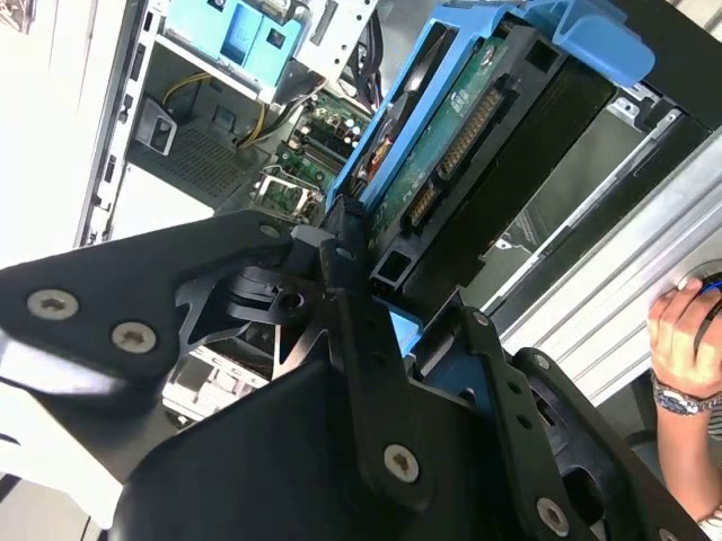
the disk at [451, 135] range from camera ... 4.4 inches
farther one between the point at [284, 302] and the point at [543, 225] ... the point at [543, 225]
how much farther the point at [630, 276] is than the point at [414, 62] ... 13.7 inches
